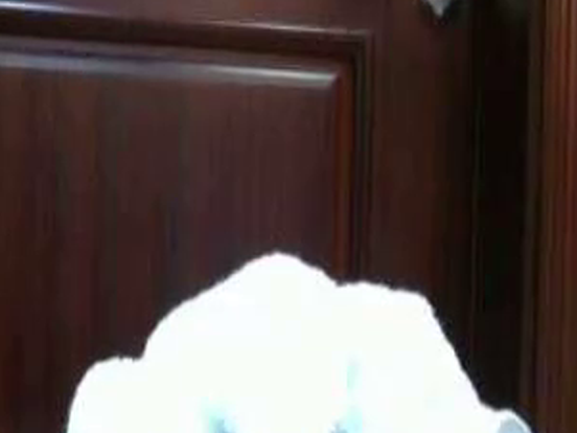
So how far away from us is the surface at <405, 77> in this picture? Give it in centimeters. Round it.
approximately 68 centimeters

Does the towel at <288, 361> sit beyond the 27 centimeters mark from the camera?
no

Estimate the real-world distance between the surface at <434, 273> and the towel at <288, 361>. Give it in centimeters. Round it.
approximately 51 centimeters

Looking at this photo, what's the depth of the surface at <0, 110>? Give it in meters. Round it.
approximately 0.60 meters

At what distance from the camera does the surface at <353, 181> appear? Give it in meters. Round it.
approximately 0.67 meters

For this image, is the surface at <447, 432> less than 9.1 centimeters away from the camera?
no

